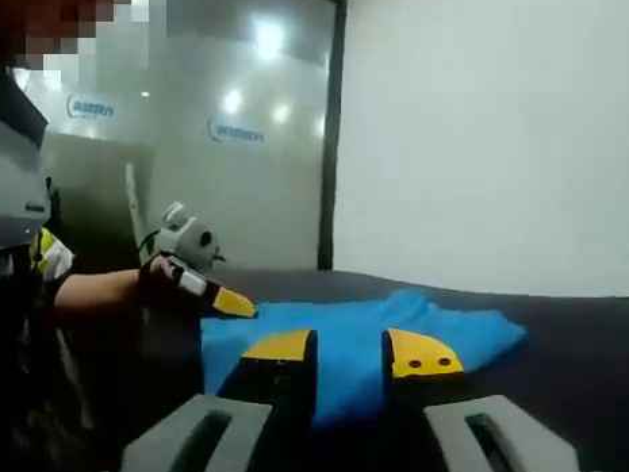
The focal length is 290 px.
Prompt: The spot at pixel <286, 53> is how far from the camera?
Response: Approximately 1186 millimetres

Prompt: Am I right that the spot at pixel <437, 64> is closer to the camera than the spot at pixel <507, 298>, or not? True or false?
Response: False

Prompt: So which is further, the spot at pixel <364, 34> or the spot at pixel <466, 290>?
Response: The spot at pixel <364, 34>

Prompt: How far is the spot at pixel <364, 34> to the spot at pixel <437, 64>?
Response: Approximately 579 millimetres

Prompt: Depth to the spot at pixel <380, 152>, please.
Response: Approximately 1005 millimetres

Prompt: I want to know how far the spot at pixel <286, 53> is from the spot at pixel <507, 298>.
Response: Approximately 1356 millimetres

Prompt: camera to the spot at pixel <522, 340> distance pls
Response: Approximately 249 millimetres

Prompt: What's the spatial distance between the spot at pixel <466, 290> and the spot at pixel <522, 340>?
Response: Approximately 458 millimetres

